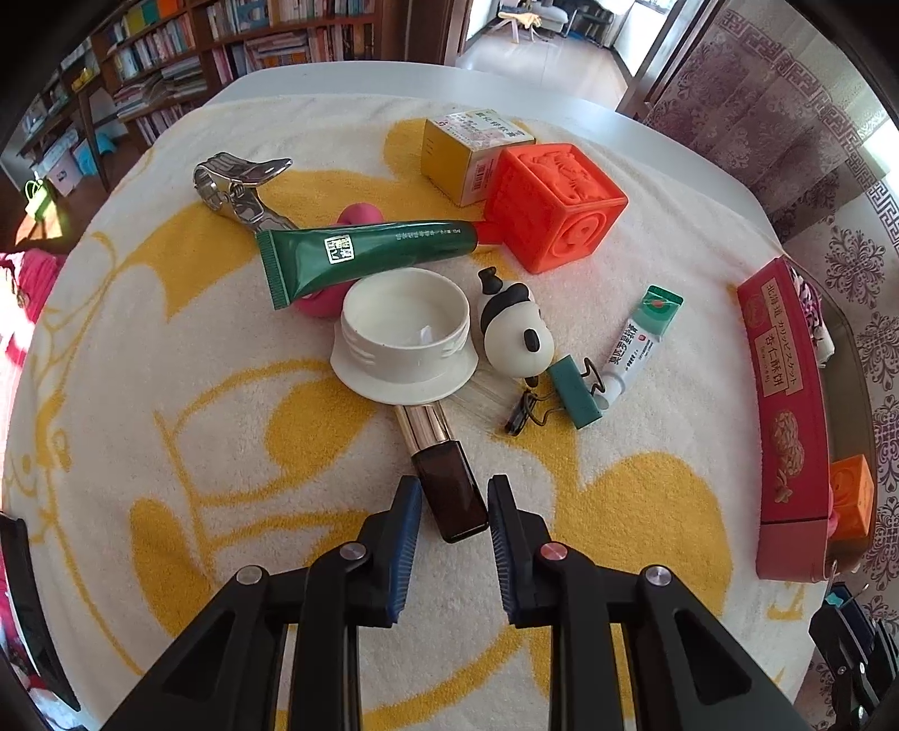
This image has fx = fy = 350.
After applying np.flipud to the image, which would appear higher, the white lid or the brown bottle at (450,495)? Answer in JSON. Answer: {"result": "the brown bottle"}
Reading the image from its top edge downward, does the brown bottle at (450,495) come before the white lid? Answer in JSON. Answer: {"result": "no"}
